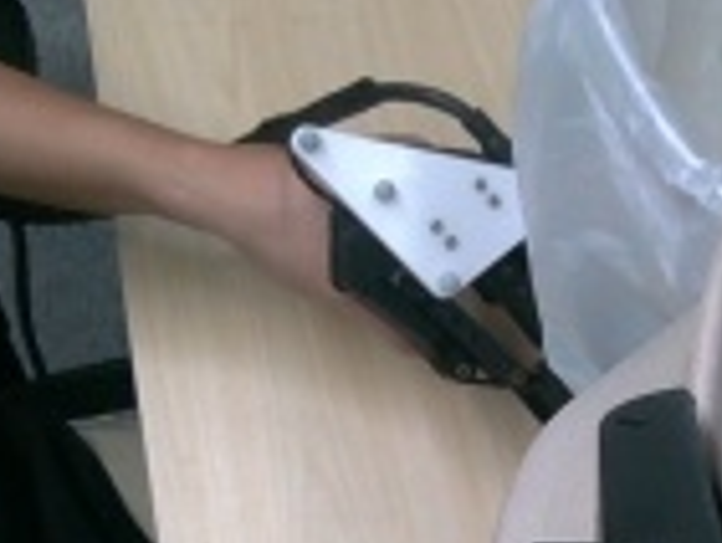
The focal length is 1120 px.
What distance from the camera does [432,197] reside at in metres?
0.377

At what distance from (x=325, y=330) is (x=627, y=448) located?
1.434 feet

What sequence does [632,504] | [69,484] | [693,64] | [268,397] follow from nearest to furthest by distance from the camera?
[632,504] < [693,64] < [268,397] < [69,484]

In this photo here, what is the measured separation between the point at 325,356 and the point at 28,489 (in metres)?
0.170

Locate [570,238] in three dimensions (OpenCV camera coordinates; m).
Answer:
(0.060, -0.010, 0.314)

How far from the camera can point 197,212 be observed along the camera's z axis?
1.553 ft

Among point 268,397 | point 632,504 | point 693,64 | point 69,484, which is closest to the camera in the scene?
point 632,504

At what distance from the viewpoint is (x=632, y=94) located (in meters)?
0.264

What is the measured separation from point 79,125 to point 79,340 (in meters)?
0.901

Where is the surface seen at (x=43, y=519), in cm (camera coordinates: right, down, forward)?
(-14.9, 12.1, 56.6)

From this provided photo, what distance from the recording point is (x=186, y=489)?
1.629 ft

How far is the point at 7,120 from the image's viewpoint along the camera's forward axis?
0.490 metres

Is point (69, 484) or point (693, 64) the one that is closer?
point (693, 64)

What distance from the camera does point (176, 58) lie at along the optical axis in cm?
63.4

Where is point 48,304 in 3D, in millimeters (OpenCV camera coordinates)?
(-349, 43, 1388)

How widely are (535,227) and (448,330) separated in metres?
0.107

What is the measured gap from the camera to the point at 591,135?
0.937 ft

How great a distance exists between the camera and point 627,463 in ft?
0.295

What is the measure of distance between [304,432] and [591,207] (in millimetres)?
237

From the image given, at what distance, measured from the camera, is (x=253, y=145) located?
484 millimetres

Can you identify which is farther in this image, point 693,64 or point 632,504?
point 693,64

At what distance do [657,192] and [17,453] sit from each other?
1.424ft
